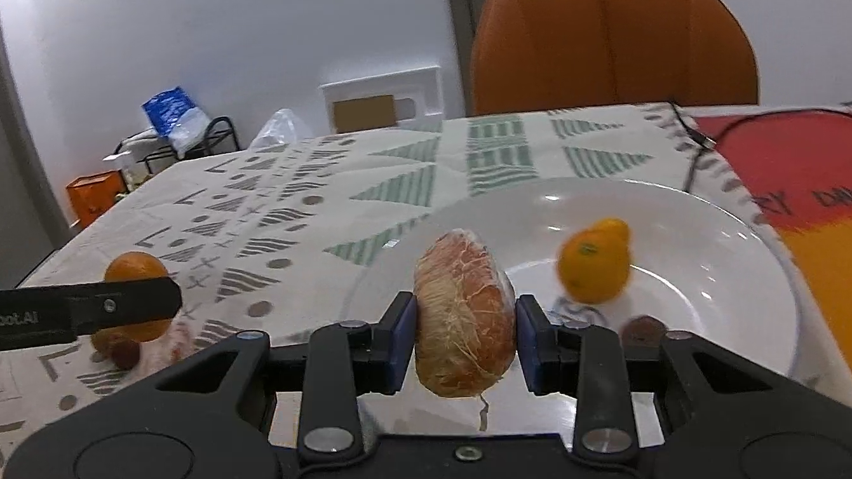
Turn this picture through a half turn: is the white plate at pixel (708, 276) then on the right or left of it?
(A) right
(B) left
(B) left

Where should a robot be, right or left of the yellow fruit at pixel (595, 262), to push it away from the side edge of the picture it's nearest?
(A) left
(B) right
(B) right

